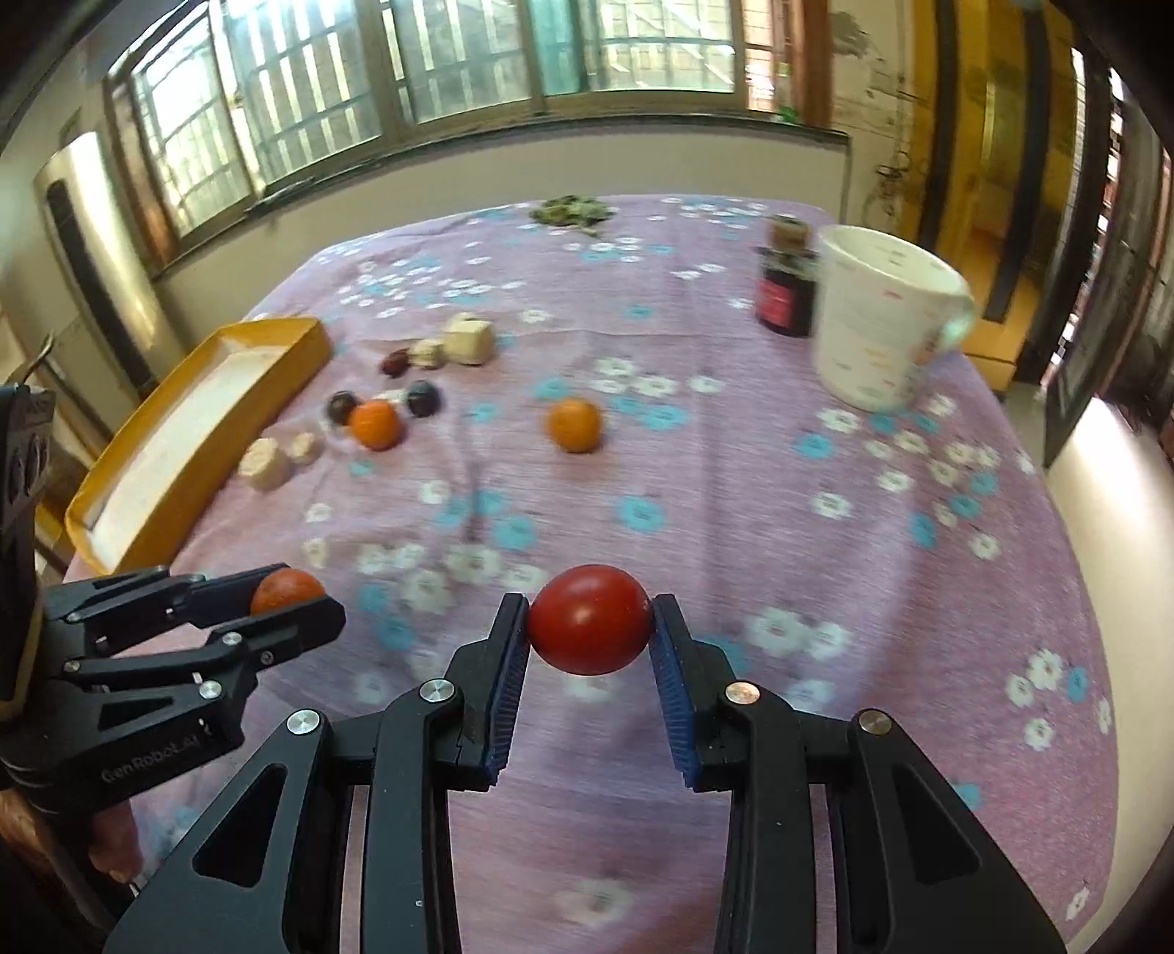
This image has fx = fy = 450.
**Question:** With two side-by-side cameras at this spot, which would have the bigger pixel offset between views: the red tomato at (588, 621) or the white cup?
**Answer:** the red tomato

**Question:** If this image had been mistakenly mirrored left-to-right, on which side of the red tomato at (588, 621) would the white cup appear, right or left?
**Answer:** left

**Question:** Were the wrist camera rolled upside down about its lens axis, would the red tomato at (588, 621) show up to the left or right of the white cup?
**Answer:** right

**Question:** Of the two upright gridlines in a rule-of-thirds overlay, which one, right or left, is more distant from the purple cloth at (894, 564)?
**Answer:** left

